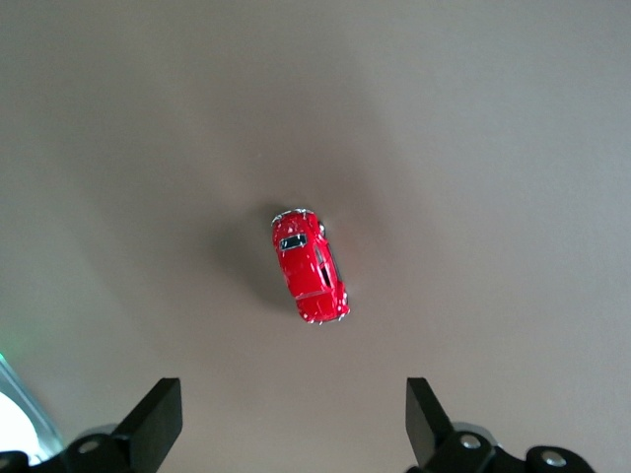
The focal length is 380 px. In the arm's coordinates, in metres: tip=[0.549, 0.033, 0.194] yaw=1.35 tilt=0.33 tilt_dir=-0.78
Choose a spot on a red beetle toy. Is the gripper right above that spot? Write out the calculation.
Red beetle toy: pixel (311, 266)
Where the gripper would land: (346, 230)
Offset right in the picture: about -0.024 m
Offset up in the picture: about -0.017 m
Picture right, in the arm's axes = (cos(yaw), sin(yaw)) = (cos(1.35), sin(1.35)) = (0.219, 0.976)
Picture up, in the arm's axes = (-sin(yaw), cos(yaw)) = (-0.976, 0.219)
Move = offset right * picture right + offset up * picture up = -0.024 * (0.219, 0.976) + (-0.017) * (-0.976, 0.219) = (0.011, -0.027) m
New position = tip + move = (0.549, 0.033) + (0.011, -0.027) = (0.560, 0.006) m
Distance to move = sqrt(0.011^2 + (-0.027)^2) = 0.029 m
Lined up (within 0.02 m)? 0.029 >= 0.02, so no
